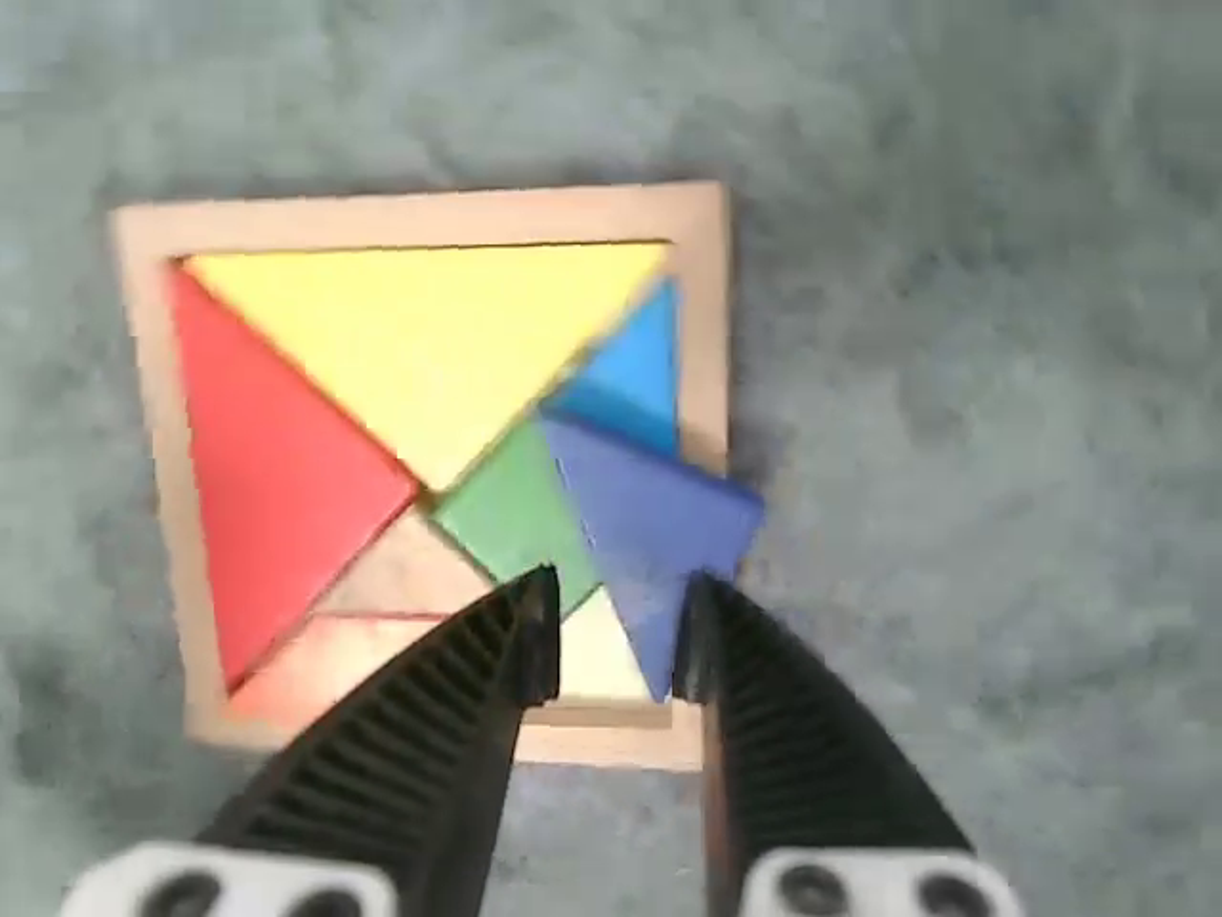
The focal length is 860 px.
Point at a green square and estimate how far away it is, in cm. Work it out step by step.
Position in the image: (506, 511)
Edge pixels: (477, 464), (597, 584)
Span in the image = √((597 − 477)² + (584 − 464)²) = 170 px
Real span ≈ 3.5 cm
Distance from the camera = focal length × real span / span in the image = 860 × 3.5 / 170 = 17.7 cm
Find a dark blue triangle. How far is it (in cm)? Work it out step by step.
Position in the image: (663, 520)
Edge pixels: (593, 560), (749, 492)
Span in the image = √((749 − 593)² + (560 − 492)²) = 170 px
Real span ≈ 3.3 cm
Distance from the camera = focal length × real span / span in the image = 860 × 3.3 / 170 = 16.7 cm
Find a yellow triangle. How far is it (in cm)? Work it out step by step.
Position in the image: (434, 344)
Edge pixels: (426, 250), (433, 487)
Span in the image = √((433 − 426)² + (487 − 250)²) = 237 px
Real span ≈ 4.7 cm
Distance from the camera = focal length × real span / span in the image = 860 × 4.7 / 237 = 17.1 cm
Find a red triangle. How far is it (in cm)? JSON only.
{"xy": [298, 488], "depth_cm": 17.8}
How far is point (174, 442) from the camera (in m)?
0.179
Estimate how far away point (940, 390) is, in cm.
16.9
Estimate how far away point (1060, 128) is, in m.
0.155
